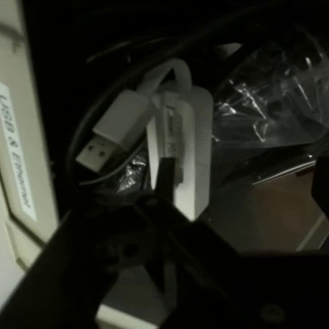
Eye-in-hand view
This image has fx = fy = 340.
(1) Looking at this photo, what's the depth of the point at (47, 260)? Measure in centimeters.
Solution: 9.4 cm
(2) Please tell me the depth of the point at (261, 315) as seen from the camera. Measure in centimeters.
Solution: 6.4 cm
(3) Guess how far the point at (38, 313) is from the lens. Measure in centimeters.
Solution: 7.7 cm
(4) how much behind the point at (40, 294) is the point at (126, 239)
Measure in centimeters.
Solution: 2.3 cm
(5) I'm wondering how far the point at (47, 260) is from the point at (38, 313). Measure in centimeters.
Solution: 1.9 cm
(6) How far apart are the point at (40, 294) and the point at (186, 252) in real space, point to point? Measure in centimeters.
Solution: 3.6 cm
(7) Range to the point at (13, 303)? Measure in centimeters.
Solution: 8.0 cm
